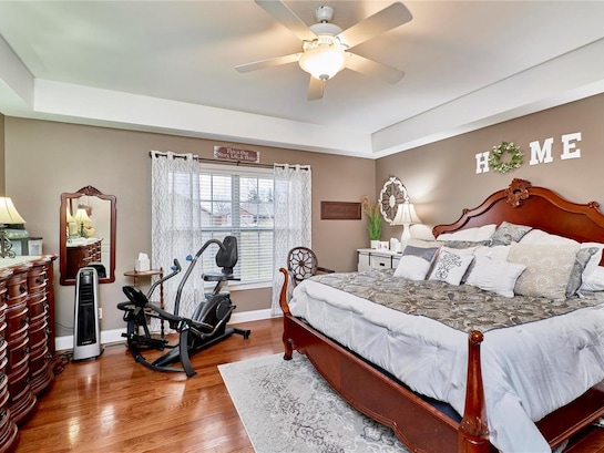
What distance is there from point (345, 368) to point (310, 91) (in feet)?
7.17

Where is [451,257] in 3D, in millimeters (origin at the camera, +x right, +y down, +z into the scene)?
(1387, 286, 2907)

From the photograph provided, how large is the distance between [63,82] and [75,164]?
2.76 ft

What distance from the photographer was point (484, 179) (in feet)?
12.0

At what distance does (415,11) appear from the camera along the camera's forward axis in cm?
212

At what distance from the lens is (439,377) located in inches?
59.2

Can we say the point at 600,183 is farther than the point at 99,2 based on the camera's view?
Yes

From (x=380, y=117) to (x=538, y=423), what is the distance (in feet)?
12.1

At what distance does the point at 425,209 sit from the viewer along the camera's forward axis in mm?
4450

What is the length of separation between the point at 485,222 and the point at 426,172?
3.86 feet

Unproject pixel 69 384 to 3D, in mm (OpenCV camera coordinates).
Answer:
(-1967, 1342, 2750)

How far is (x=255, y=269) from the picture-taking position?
4590 millimetres

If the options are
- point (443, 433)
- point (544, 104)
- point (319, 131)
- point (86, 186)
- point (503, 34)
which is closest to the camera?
point (443, 433)

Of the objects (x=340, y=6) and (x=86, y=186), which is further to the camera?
(x=86, y=186)

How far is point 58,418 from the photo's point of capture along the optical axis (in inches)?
89.5

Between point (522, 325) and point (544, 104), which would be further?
point (544, 104)

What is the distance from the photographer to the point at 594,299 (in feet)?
6.95

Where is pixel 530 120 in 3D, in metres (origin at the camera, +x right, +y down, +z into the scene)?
(2.35, -1.10, 3.21)

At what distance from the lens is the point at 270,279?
465 centimetres

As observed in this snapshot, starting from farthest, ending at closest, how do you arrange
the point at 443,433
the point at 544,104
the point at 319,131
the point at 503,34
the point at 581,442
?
the point at 319,131, the point at 544,104, the point at 503,34, the point at 581,442, the point at 443,433

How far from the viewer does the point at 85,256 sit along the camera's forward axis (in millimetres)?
3658

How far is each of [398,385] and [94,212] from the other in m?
3.63

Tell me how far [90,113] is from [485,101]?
4.18 metres
